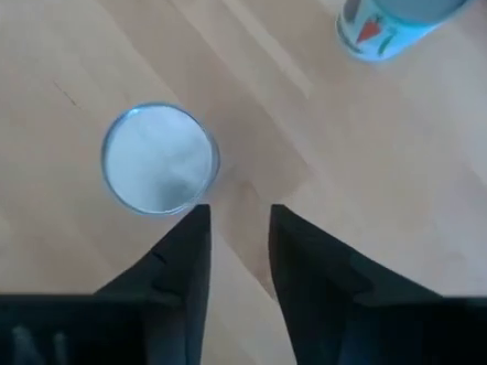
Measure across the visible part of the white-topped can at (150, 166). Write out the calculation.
True size: about 6.6 cm
Endpoints: (118, 199), (196, 121)
Size in pixels = sqrt((196 - 118)^2 + (199 - 121)^2) = 110 px
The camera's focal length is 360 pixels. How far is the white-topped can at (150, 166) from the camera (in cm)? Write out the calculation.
Distance = focal length * true size / size in pixels = 360 * 6.6 / 110 = 21.6 cm
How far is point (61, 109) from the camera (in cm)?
31.7
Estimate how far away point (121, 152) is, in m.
0.214
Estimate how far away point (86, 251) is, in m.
0.315
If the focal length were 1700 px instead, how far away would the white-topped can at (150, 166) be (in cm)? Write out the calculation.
Distance = focal length * true size / size in pixels = 1700 * 6.6 / 110 = 102.0 cm
